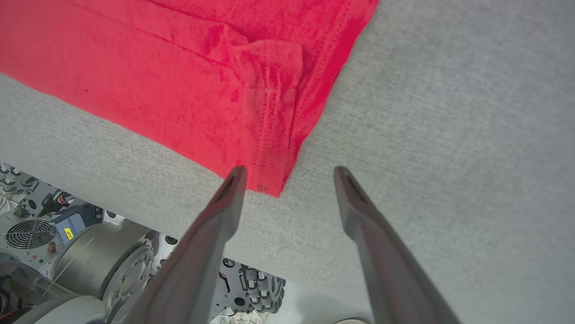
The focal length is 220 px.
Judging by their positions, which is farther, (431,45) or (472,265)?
(472,265)

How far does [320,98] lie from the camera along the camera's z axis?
0.402ft

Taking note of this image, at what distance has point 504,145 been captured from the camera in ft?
0.398

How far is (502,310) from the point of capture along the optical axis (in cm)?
17.1

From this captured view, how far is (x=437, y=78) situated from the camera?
0.376 feet

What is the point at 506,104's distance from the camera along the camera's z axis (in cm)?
11.4

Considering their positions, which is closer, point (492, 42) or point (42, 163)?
point (492, 42)

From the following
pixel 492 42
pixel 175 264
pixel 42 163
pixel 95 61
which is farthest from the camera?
pixel 42 163

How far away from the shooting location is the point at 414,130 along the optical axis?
0.125 meters

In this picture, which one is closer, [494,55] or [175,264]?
[175,264]

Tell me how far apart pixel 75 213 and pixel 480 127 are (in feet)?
2.194

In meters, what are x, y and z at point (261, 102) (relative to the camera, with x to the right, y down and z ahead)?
(-0.013, -0.032, 0.124)

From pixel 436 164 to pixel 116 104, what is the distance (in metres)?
0.207

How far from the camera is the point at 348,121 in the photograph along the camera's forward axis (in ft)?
0.418

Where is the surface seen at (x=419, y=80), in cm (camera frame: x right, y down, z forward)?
(7.2, -4.2, 11.6)

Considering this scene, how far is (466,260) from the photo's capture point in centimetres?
15.5

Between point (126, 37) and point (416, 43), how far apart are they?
0.161 meters

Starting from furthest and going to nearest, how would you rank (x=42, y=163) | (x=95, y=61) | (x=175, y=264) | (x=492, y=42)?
1. (x=42, y=163)
2. (x=95, y=61)
3. (x=492, y=42)
4. (x=175, y=264)

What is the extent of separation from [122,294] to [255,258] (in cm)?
36.4

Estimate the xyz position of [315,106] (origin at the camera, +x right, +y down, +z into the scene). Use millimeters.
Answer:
(17, -30, 124)

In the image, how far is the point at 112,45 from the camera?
0.420 ft

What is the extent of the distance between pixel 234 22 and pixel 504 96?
0.491 ft

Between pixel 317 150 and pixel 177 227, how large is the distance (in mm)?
142
